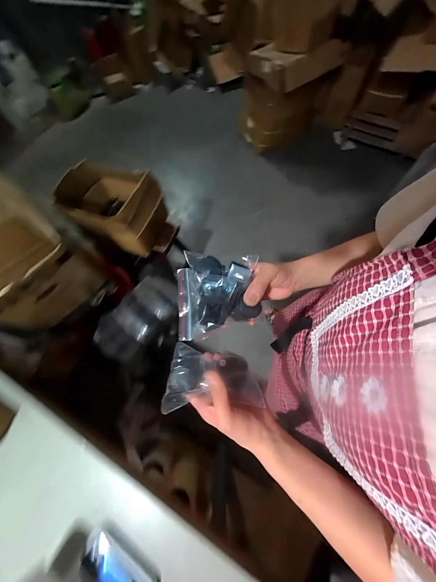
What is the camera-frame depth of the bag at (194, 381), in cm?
32.1
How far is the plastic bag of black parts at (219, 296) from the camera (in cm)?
30.6
